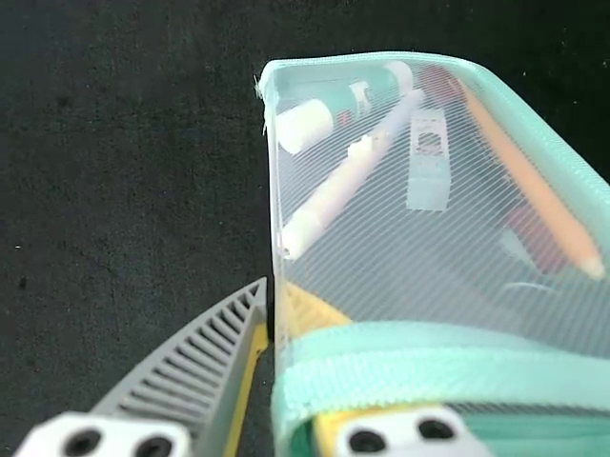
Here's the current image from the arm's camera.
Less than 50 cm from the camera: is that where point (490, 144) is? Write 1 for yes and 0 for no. 1
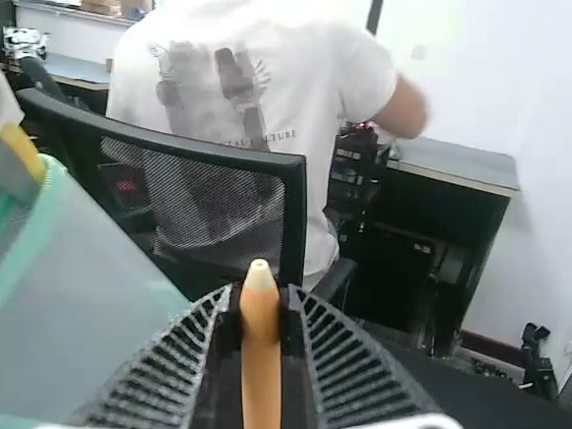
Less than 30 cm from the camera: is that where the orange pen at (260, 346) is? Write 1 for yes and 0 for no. 1
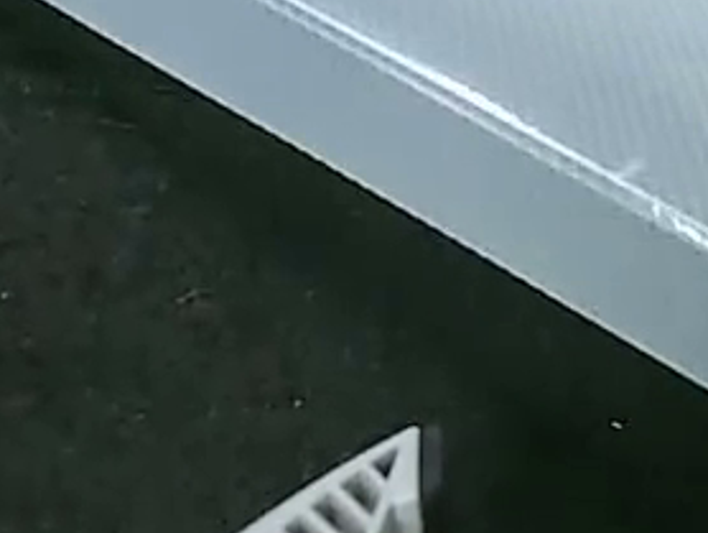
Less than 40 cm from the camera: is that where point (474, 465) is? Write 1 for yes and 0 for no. 1
